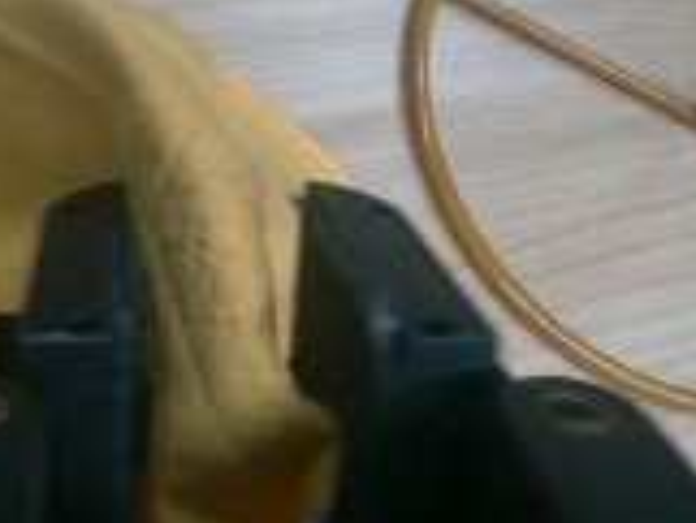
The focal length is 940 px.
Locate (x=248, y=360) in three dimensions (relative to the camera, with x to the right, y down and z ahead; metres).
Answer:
(-0.009, 0.009, 0.089)

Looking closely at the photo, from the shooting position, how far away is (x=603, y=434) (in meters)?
0.076

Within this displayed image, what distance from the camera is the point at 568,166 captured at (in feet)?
0.852

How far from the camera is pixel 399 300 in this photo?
0.083 metres

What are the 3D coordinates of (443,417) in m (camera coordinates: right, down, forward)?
(0.007, 0.013, 0.080)

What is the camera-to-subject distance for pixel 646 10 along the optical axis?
11.15 inches

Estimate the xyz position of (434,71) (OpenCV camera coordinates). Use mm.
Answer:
(21, -49, 253)

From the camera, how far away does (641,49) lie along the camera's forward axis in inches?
10.97

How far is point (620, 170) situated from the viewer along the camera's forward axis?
265 millimetres

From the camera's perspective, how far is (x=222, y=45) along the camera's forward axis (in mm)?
233

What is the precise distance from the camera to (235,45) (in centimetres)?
23.5

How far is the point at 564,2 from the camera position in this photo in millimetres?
274

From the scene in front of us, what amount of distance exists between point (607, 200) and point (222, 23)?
109 mm

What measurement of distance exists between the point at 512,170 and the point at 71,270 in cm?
18.4
